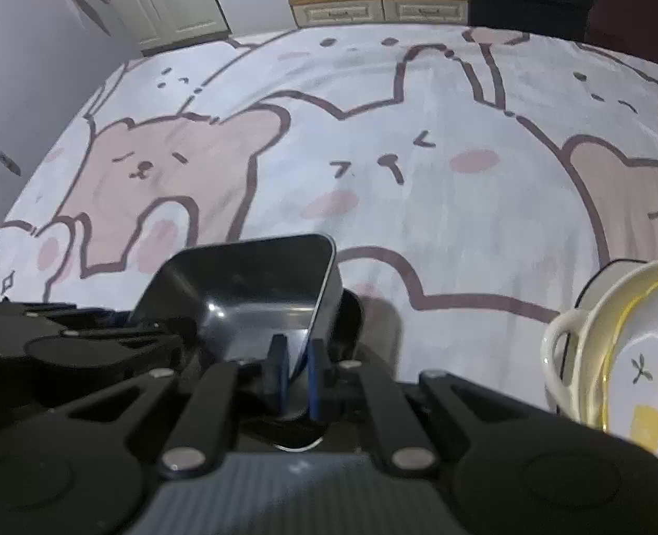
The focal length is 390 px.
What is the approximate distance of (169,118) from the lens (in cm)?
46.4

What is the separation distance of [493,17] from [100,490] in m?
1.254

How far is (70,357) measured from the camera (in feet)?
0.416

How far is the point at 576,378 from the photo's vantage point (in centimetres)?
17.0

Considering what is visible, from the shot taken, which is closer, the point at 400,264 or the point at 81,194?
the point at 400,264

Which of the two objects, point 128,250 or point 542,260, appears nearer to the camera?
point 542,260

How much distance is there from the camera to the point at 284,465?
0.056 m

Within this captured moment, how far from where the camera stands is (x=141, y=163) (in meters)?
0.427

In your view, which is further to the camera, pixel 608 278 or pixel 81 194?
pixel 81 194

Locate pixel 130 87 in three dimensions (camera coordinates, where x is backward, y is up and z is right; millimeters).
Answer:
(-551, 309, -336)

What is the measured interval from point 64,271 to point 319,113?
33.8 cm

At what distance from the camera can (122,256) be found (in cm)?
35.6

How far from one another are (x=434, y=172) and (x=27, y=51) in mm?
978

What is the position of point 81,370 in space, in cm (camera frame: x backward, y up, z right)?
(-12.2, -4.0, -9.3)

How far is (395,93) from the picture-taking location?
1.304 feet

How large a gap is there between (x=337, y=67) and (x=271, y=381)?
17.62 inches

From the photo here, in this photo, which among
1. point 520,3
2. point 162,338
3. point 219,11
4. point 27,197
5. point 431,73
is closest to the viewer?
point 162,338

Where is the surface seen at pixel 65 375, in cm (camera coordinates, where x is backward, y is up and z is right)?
(-11.9, -4.2, -9.9)

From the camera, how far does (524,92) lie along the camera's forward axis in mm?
366

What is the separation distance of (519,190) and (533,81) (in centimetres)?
18.0

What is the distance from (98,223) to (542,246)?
0.452 meters

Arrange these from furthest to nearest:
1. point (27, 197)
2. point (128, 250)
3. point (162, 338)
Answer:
point (27, 197), point (128, 250), point (162, 338)

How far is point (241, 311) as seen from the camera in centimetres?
24.5
